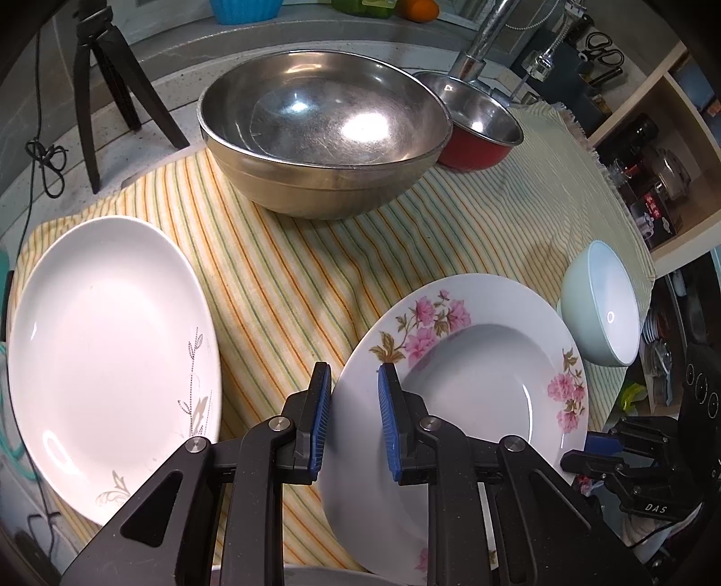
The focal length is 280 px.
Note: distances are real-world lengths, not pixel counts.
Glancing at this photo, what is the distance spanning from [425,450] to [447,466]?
0.012 m

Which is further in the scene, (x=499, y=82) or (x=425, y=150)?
(x=499, y=82)

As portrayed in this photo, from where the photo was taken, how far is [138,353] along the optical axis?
0.114 m

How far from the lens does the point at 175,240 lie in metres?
0.140

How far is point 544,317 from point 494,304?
0.045 meters

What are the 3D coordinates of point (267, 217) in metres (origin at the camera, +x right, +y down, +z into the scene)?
(-0.054, -0.050, 0.158)

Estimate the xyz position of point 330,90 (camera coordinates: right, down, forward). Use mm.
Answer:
(-18, -144, 151)

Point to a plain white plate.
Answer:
(104,338)

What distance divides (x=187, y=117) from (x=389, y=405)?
1.064ft

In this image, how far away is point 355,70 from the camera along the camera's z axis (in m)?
0.144

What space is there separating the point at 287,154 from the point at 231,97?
0.173ft

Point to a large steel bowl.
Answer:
(325, 121)

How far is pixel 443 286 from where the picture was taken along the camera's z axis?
143 mm

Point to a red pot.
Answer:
[477, 131]

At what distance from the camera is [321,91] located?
0.150 meters

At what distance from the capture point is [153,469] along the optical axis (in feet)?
0.316

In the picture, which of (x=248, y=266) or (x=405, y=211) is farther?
(x=405, y=211)

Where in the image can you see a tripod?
[107,81]

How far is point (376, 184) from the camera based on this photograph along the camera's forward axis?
113 mm

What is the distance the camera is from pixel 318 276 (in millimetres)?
152
